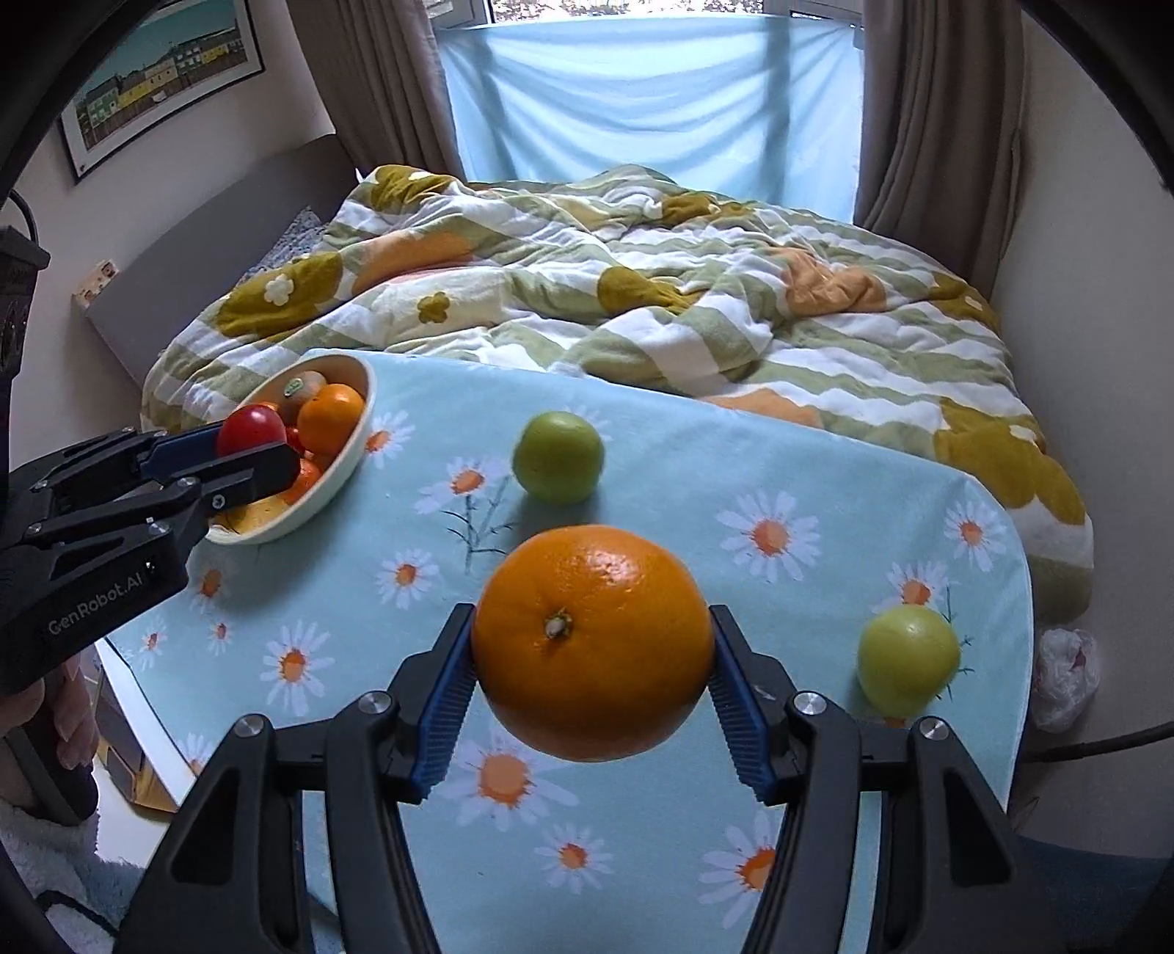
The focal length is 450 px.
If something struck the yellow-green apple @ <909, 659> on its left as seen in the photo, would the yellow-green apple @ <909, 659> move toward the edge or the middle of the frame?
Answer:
The edge.
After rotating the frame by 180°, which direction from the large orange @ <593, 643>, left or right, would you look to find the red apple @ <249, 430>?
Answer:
Right.
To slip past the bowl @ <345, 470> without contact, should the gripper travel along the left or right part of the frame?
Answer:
Right.
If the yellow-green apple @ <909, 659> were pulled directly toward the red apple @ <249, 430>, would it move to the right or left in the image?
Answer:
Left.
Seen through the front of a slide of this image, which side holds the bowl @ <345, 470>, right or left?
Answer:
Left.
